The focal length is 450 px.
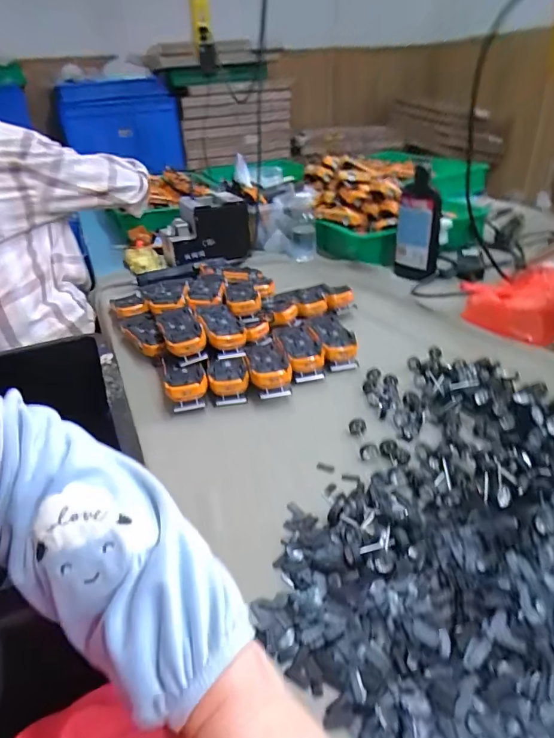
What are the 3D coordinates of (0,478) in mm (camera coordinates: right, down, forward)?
(-160, 63, 262)

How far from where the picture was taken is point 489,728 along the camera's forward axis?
0.922 feet

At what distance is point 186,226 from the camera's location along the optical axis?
958 mm

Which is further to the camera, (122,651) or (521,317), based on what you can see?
(521,317)

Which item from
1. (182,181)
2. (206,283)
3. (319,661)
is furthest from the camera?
(182,181)

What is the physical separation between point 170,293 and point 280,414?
0.982 feet

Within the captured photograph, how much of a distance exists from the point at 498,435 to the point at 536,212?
1.060m

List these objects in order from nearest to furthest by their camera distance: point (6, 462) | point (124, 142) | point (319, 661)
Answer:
point (6, 462), point (319, 661), point (124, 142)

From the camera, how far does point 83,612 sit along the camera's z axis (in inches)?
10.09

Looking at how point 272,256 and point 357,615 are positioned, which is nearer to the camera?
point 357,615

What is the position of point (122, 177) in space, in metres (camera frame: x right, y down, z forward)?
(-0.341, -0.422, 0.998)

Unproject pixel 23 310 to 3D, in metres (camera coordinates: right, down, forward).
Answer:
(-0.461, -0.107, 0.820)

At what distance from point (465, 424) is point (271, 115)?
2210 millimetres

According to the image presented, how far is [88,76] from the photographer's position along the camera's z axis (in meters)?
1.871

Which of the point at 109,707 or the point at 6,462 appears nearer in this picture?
the point at 6,462

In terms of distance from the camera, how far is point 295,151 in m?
2.516

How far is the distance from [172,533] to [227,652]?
0.231ft

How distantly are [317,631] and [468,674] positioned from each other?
4.13 inches

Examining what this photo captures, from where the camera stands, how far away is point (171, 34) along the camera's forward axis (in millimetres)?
1610

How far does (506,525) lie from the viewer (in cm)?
39.7

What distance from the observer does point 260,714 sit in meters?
0.231

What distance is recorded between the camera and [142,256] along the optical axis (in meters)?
1.039

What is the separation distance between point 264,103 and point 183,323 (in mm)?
1937
